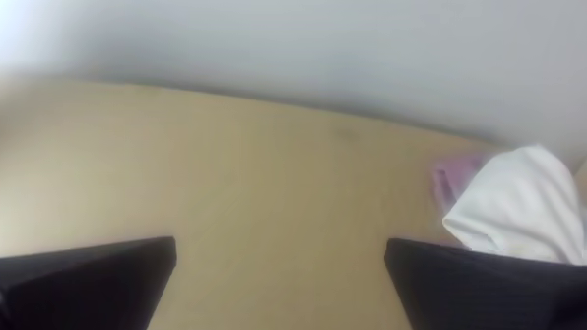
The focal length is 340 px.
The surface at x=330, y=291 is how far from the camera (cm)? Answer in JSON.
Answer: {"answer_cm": 29.9}
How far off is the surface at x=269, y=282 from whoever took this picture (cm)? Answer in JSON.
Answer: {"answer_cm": 30.0}
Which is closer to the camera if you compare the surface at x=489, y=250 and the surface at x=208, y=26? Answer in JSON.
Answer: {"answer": "surface at x=489, y=250"}
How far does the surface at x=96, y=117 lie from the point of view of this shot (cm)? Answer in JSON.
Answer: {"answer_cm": 43.3}
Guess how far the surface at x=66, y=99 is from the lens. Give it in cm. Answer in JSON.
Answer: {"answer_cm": 46.1}
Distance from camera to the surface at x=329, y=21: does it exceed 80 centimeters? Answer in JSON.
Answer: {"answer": false}
